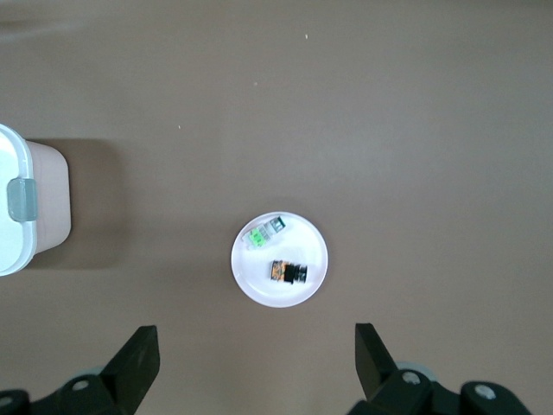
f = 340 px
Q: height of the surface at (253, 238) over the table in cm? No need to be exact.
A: 3
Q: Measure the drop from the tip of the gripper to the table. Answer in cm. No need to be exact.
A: 49
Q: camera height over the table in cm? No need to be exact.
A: 65
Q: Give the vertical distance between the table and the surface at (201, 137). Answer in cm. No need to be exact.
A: 0
